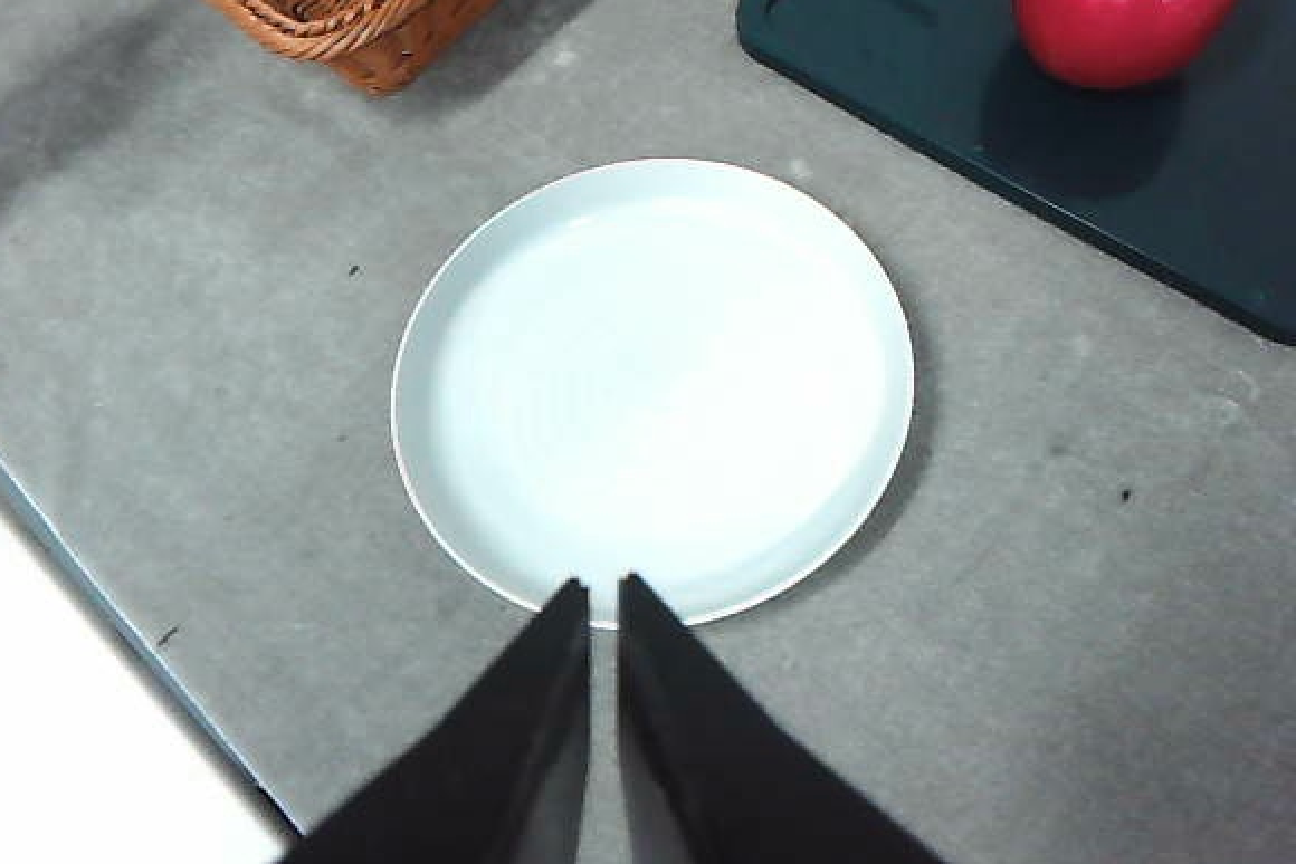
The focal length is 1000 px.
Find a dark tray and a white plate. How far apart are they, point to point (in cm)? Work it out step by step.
Dark tray: pixel (881, 12), depth ~ 43.3 cm
White plate: pixel (653, 376), depth ~ 37.2 cm
Gap across the image ~ 18.5 cm
Depth gap = 43.3 - 37.2 = 6.1 cm
Distance = sqrt(gap across the image**2 + depth gap**2) = sqrt(18.5**2 + 6.1**2) = 19.5 cm
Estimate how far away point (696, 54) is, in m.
0.445
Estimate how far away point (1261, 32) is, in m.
0.395
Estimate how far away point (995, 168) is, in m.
0.382
